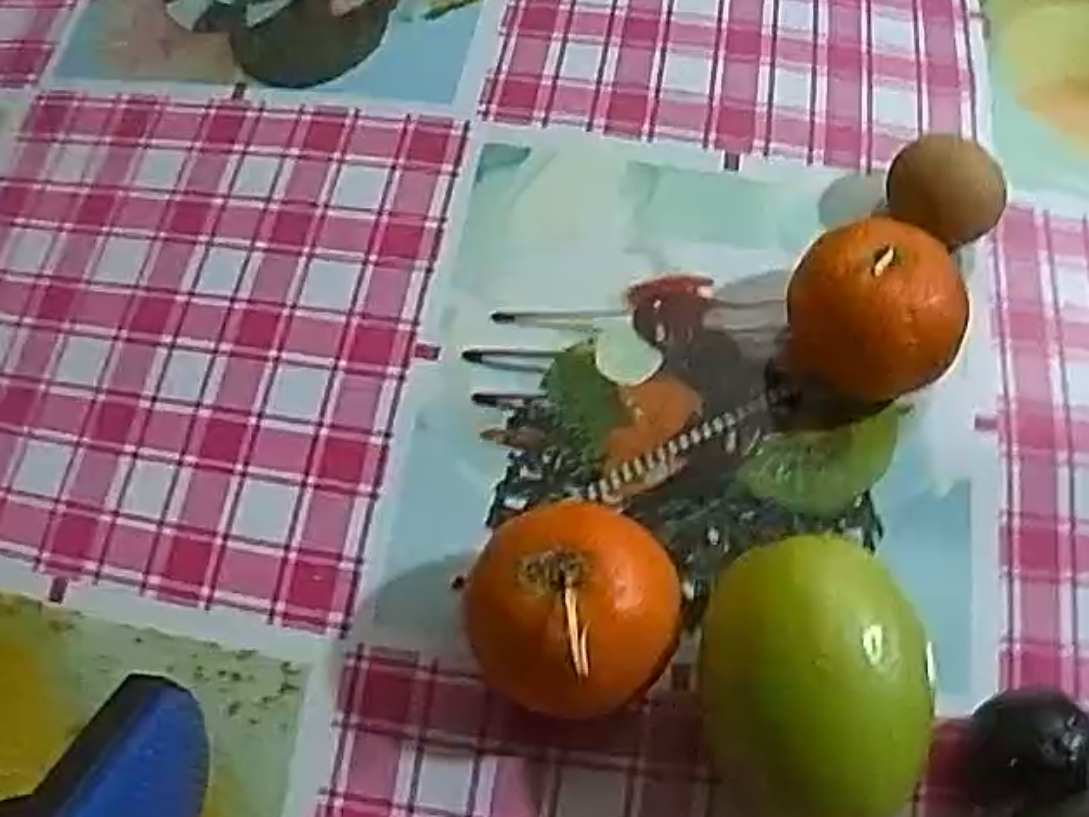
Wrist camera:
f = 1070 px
[request] If objects are stored in an array ordered by image column, with index 0 at the left, which gets the last index: the orange at column 567, row 587 or the green fruit at column 817, row 712?
[reply] the green fruit
[request] Moving the orange at column 567, row 587 only sideways to close the gap with the small brown fruit at column 944, row 188, does it go left or right?
[reply] right
[request] If I flick the green fruit at column 817, row 712 sideways toward whichever left-or-right border of the image is closest, does it go right or left?
[reply] right
[request] Under the rule 'ignore the green fruit at column 817, row 712 unless it is the nearer of it and the small brown fruit at column 944, row 188 to the lens', is the green fruit at column 817, row 712 ignored?
[reply] no
